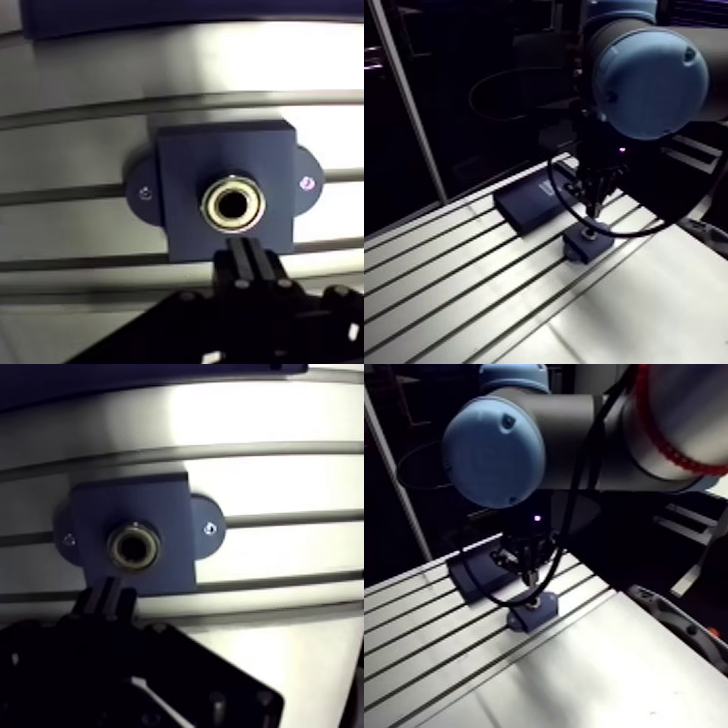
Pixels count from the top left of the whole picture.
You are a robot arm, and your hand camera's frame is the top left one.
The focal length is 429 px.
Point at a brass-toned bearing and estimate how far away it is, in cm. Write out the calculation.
Position in the image: (233, 187)
Opposite edges: (212, 225), (255, 183)
Apparent size = √((255 - 212)² + (225 - 183)²) = 60 px
Real size ≈ 3.3 cm
Depth = focal length · real size / apparent size = 429 · 3.3 / 60 = 23.6 cm
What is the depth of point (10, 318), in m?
0.29
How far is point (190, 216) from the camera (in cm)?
23.9
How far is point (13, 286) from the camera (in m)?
0.29
